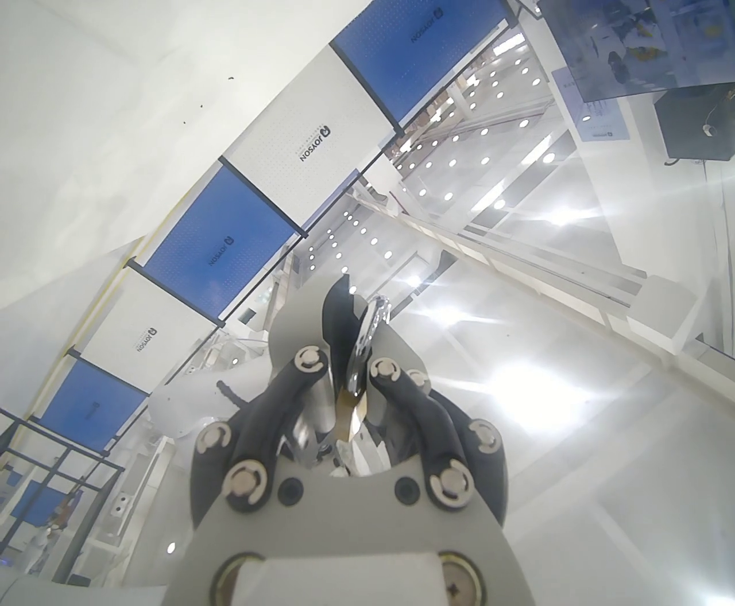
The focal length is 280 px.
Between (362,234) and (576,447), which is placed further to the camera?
(362,234)

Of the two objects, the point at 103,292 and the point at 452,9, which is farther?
the point at 103,292

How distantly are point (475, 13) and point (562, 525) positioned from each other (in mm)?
7900

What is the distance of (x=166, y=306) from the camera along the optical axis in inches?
124.05

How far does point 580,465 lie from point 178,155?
7349 millimetres

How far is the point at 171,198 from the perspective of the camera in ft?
1.544

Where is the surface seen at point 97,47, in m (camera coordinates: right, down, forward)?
(-0.139, -0.137, 0.127)

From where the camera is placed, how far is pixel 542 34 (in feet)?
7.579

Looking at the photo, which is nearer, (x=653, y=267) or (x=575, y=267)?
(x=653, y=267)

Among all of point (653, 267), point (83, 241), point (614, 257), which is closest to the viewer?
point (83, 241)

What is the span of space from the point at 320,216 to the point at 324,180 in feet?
1.275

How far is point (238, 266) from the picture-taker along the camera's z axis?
3090mm

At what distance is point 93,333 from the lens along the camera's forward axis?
123.56 inches

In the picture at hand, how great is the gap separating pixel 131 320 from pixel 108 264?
87.7 cm

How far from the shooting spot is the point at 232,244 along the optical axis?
9.764 feet

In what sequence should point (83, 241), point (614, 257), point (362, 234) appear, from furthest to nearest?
point (362, 234)
point (614, 257)
point (83, 241)

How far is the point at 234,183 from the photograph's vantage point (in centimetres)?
272.7

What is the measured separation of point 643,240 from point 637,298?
3.990 ft

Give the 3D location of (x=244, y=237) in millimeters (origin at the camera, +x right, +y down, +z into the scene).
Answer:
(-1224, -708, 2964)

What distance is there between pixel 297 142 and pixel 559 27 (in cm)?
224.4

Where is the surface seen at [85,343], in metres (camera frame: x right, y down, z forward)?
(-3.321, 0.498, 3.171)

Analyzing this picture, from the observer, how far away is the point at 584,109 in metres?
2.639

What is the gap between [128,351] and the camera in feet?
10.864
